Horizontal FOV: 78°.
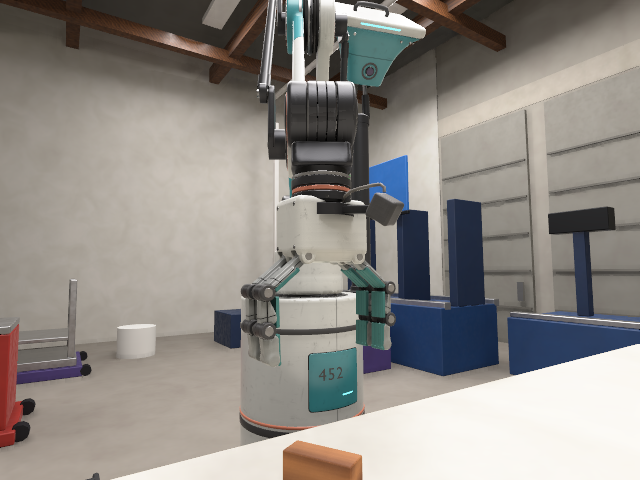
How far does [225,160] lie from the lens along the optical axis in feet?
23.217

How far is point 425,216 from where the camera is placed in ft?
16.116

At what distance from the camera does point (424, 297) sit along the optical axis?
4804 millimetres

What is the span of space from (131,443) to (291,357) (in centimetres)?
213.0

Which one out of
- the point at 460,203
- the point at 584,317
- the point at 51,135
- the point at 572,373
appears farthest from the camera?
the point at 51,135

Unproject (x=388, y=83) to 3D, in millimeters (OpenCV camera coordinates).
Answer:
(1349, -3082, 7832)

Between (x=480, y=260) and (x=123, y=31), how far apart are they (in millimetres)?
5378

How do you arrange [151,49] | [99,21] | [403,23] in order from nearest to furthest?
[403,23] < [99,21] < [151,49]

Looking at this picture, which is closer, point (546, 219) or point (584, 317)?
point (584, 317)

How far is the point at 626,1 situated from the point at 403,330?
450.5 cm

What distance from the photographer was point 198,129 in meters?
6.852

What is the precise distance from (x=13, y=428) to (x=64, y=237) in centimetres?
393.5

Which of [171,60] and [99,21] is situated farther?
[171,60]

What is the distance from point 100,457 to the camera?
2.199 m

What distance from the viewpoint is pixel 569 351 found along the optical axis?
3.425m

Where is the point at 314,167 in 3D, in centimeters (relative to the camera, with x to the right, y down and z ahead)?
(-0.6, -7.3, 39.8)

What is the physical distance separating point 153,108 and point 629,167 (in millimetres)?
6611

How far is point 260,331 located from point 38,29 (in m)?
7.346

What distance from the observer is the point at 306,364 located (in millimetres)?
812

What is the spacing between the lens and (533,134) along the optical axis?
536.8cm

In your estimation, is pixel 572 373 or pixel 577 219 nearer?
pixel 572 373

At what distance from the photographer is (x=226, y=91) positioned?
7178mm

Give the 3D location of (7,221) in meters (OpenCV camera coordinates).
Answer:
(-4.206, -0.249, 5.353)
